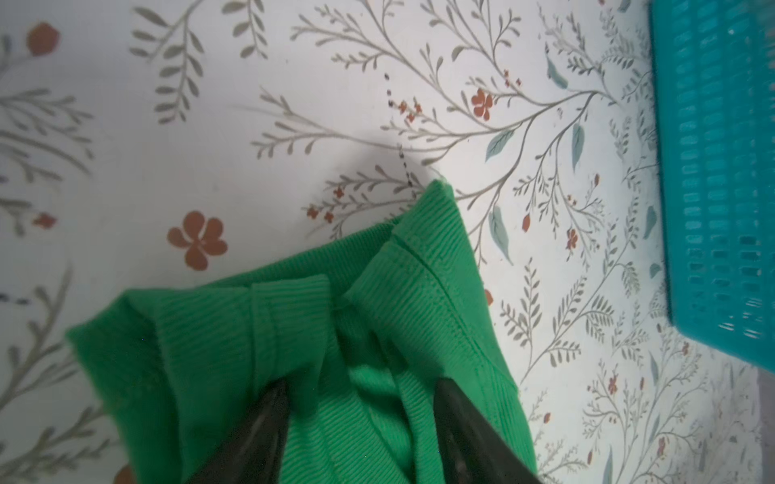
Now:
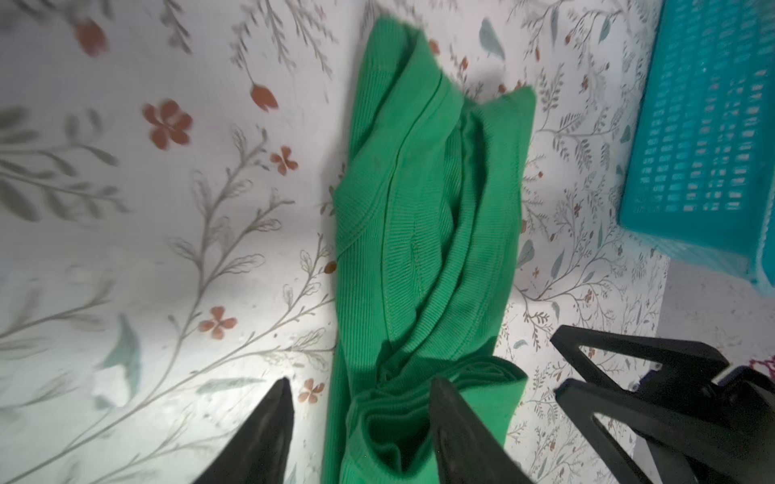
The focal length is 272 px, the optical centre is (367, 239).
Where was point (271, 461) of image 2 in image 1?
on the gripper
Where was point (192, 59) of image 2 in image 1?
out of view
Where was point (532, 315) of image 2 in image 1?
out of view
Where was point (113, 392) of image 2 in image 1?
out of view
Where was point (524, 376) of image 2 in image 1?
out of view
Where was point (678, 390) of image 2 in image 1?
out of view
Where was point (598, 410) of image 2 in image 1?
out of view
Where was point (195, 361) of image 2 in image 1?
out of view
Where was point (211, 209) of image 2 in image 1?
out of view
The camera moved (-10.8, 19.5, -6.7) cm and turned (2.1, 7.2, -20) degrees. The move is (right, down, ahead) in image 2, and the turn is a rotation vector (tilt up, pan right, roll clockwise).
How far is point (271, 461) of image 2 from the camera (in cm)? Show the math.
In image 1: it moves with the camera, so can't triangulate
Estimated depth ≈ 7.4 cm
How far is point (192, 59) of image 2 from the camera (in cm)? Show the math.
In image 1: out of view, so can't triangulate
Estimated depth ≈ 10.5 cm
